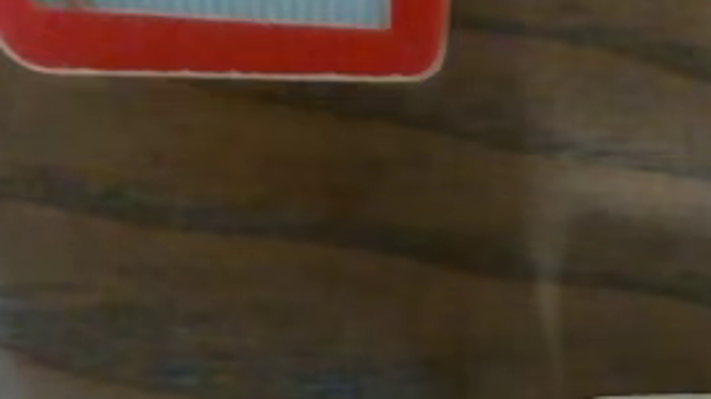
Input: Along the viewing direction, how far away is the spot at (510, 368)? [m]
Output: 0.100 metres
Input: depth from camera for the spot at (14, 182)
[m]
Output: 0.092 metres
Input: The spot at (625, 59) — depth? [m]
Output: 0.093 metres
